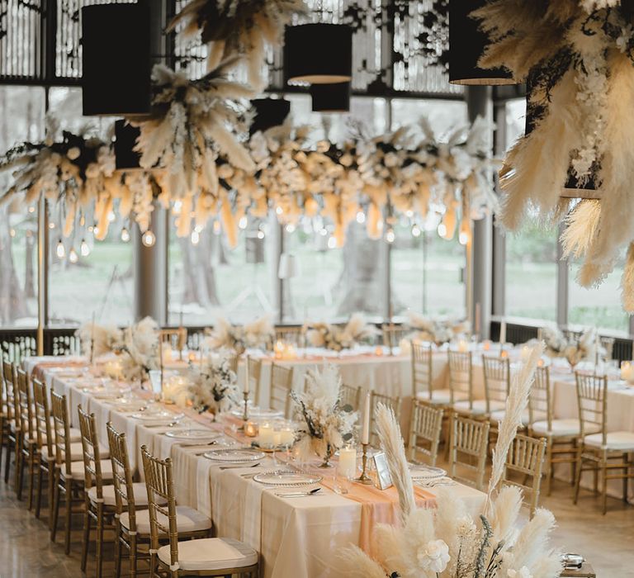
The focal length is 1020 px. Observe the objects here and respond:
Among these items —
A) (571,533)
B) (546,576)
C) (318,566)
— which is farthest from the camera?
(571,533)

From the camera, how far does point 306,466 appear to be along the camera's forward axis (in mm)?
5086

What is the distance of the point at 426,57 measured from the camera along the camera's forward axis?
42.4ft

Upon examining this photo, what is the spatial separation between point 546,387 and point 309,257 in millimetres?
5209

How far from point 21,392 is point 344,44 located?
158 inches

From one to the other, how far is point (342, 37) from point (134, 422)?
275 centimetres

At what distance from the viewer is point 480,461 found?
504 centimetres

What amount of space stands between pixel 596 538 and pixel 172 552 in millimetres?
3449

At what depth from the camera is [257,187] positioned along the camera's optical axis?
969 cm

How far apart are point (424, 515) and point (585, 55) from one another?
2057 mm

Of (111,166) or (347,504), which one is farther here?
(111,166)

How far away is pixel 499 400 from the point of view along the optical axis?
30.9 feet

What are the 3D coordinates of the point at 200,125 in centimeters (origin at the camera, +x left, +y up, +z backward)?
(63, 88, -549)

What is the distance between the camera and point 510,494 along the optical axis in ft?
10.2

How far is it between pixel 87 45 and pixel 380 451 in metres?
2.71

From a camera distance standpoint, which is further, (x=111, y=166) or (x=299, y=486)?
(x=111, y=166)

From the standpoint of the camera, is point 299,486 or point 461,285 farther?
point 461,285

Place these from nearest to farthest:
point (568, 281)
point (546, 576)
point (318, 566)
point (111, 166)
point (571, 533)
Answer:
point (546, 576) → point (318, 566) → point (571, 533) → point (111, 166) → point (568, 281)

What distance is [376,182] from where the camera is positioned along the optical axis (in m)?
10.2

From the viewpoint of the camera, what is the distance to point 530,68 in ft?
4.29

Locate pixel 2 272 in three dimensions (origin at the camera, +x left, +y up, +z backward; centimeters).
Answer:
(374, 19, -1209)

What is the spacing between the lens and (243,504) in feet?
15.8

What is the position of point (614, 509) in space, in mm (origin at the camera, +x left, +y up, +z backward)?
(-2226, -1652, -7617)
